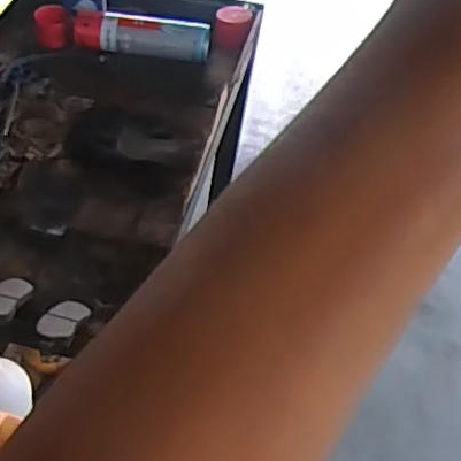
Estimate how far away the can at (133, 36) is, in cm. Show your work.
Edge pixels: (71, 28), (210, 44)
True span: about 24.1 cm
Apparent span = sqrt((210 - 71)^2 + (44 - 28)^2) = 140 px
Focal length: about 680 px
Distance from the camera = focal length * true span / apparent span = 680 * 24.1 / 140 = 117.1 cm
